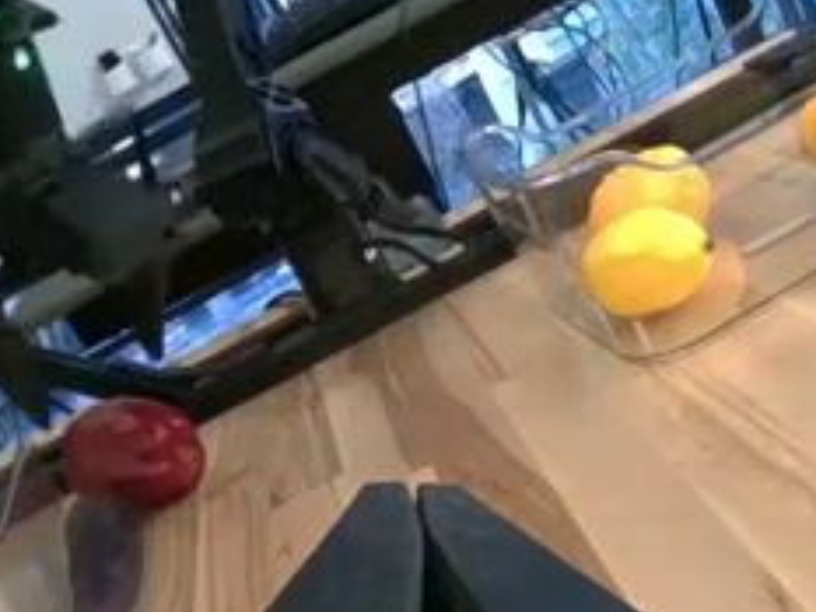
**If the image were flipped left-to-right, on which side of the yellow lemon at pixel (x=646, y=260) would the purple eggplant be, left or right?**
Right.

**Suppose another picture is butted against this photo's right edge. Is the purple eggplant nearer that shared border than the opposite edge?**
No.

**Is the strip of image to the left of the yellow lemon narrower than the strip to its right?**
No.

